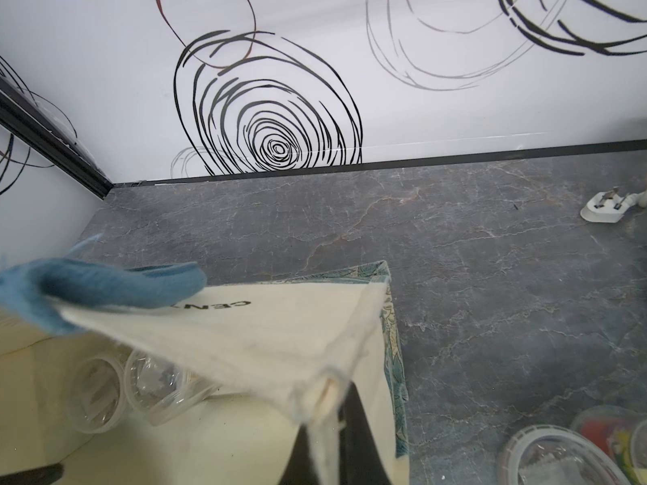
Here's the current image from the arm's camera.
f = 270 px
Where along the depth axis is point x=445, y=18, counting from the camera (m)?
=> 0.295
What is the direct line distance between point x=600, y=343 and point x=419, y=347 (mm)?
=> 161
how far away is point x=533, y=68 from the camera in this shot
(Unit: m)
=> 0.313
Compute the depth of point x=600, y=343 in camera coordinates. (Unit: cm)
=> 24.3
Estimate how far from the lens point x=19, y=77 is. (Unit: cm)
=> 47.2
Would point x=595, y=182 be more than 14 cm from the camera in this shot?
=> Yes
